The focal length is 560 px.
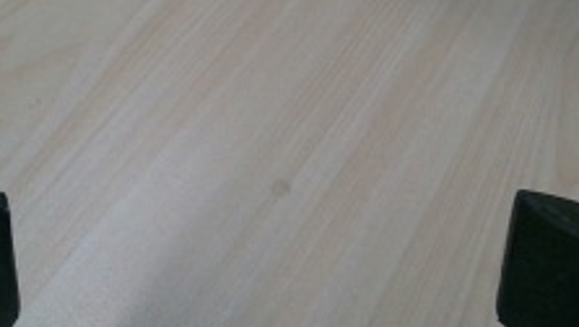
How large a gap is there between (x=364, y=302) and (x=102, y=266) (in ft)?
0.25

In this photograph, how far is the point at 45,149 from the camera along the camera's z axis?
0.17 metres

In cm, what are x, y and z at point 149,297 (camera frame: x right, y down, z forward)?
(-3.9, 3.7, 15.1)

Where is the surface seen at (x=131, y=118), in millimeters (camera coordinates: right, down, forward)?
(-51, -15, 178)

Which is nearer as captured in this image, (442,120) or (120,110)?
(120,110)

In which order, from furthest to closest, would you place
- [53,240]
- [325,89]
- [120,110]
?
[325,89]
[120,110]
[53,240]

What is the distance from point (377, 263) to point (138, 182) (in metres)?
0.08

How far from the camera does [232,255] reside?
0.16 m

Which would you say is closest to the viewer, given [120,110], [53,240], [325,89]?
[53,240]

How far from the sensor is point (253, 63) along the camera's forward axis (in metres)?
0.20

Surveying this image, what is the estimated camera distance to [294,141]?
0.616 feet

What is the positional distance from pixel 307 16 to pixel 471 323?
0.12 metres

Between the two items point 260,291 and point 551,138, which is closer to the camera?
point 260,291

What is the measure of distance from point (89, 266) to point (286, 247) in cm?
5.8

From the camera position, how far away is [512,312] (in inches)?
3.91

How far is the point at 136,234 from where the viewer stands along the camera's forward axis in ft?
0.52

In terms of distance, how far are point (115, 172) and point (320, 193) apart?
0.06 metres

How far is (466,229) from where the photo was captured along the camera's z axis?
187mm

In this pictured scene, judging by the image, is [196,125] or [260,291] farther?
[196,125]

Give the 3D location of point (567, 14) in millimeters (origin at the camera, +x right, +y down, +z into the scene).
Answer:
(111, -61, 250)

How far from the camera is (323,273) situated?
16.7 centimetres

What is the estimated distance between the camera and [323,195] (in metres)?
0.18

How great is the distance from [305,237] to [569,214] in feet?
0.29
